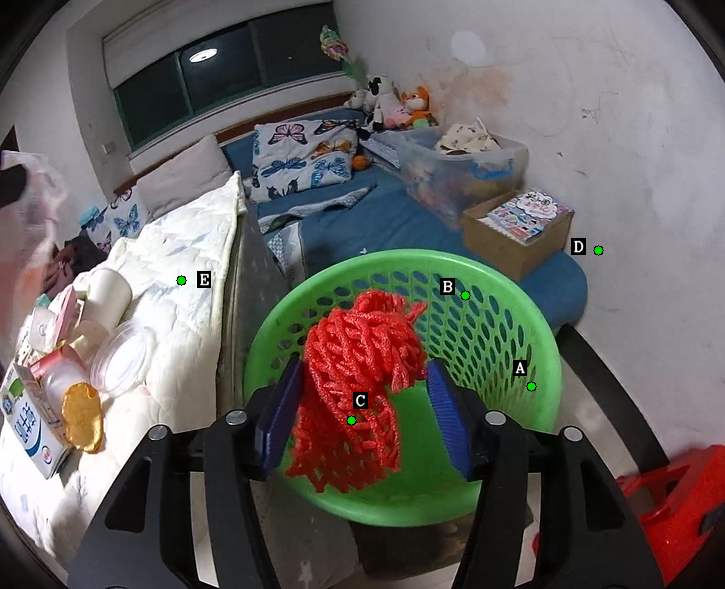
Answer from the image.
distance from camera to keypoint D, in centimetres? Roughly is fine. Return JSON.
{"result_cm": 55}
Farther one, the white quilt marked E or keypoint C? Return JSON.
{"result": "white quilt marked E"}
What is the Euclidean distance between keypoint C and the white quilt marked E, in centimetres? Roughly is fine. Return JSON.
{"result_cm": 31}
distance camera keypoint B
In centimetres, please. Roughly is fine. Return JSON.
{"result_cm": 30}
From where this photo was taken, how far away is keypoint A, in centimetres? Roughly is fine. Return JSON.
{"result_cm": 19}
